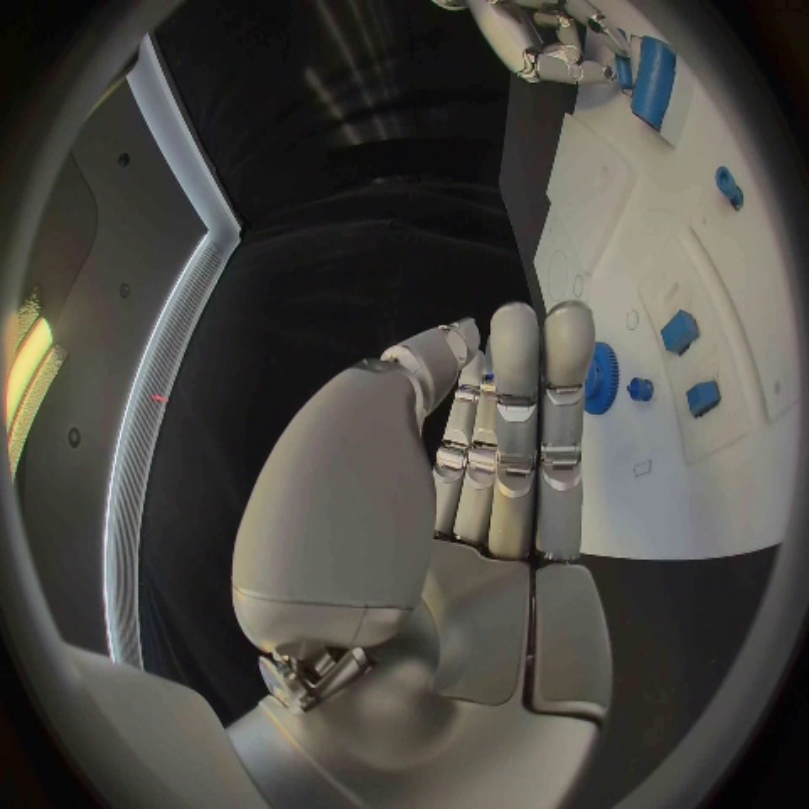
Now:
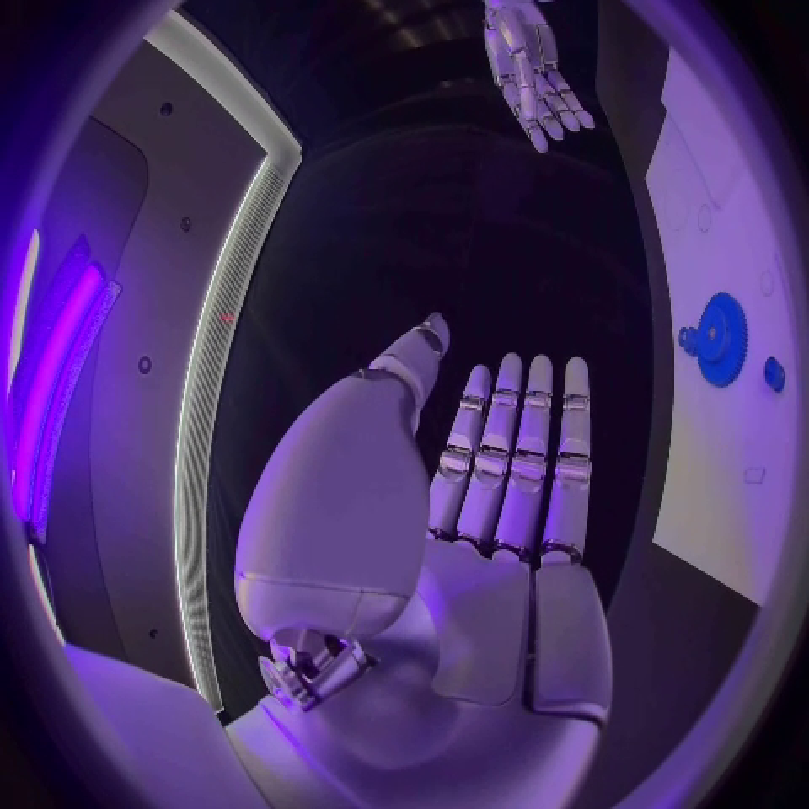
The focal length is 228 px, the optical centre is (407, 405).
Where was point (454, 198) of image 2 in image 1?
[376, 289]
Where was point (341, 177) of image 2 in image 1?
[274, 265]
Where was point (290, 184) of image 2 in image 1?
[226, 265]
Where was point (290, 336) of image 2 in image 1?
[222, 422]
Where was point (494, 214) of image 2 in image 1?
[411, 303]
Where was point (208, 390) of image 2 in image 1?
[135, 474]
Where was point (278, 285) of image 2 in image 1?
[210, 369]
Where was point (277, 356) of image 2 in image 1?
[209, 443]
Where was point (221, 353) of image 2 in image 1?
[150, 435]
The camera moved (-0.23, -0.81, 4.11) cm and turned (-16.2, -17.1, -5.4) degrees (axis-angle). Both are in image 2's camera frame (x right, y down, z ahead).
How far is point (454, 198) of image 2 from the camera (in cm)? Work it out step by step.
Match in image 1: (376, 289)
Lens distortion: too large to triangulate
Estimated depth: about 57.1 cm
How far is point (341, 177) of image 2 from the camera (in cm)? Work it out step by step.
Match in image 1: (274, 265)
Lens distortion: too large to triangulate
Estimated depth: about 85.3 cm
